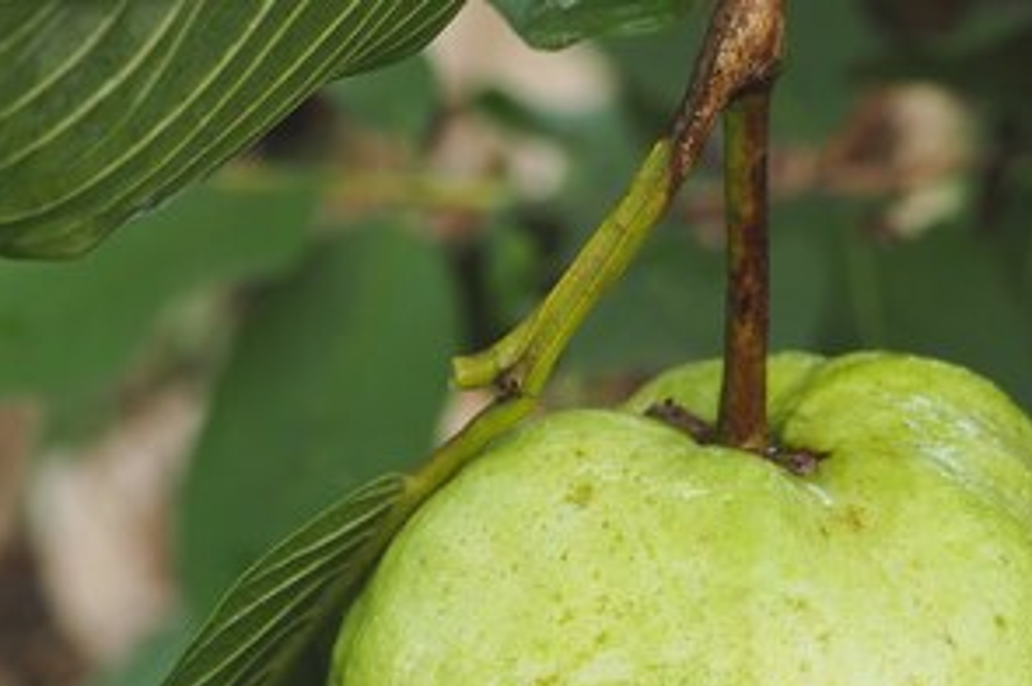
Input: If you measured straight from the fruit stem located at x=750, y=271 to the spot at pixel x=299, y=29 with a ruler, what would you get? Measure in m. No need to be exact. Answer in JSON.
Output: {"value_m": 0.05}
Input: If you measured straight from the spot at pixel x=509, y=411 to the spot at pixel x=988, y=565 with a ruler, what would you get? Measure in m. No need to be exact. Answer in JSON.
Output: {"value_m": 0.05}
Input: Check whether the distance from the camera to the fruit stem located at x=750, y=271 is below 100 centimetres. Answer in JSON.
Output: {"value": true}
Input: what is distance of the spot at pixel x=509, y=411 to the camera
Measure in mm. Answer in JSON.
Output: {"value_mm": 422}
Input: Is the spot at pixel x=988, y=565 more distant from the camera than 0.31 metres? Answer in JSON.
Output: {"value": true}
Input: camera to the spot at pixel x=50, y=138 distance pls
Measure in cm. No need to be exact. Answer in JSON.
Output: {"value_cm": 40}
